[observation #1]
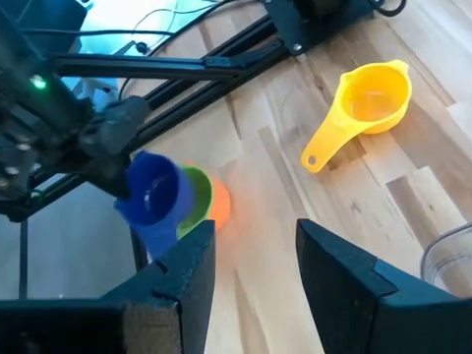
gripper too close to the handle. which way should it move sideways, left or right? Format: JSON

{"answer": "left"}

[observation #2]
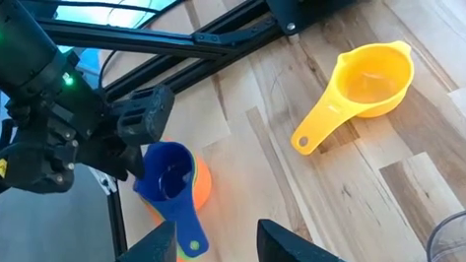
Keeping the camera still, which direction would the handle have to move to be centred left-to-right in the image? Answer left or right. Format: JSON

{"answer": "left"}

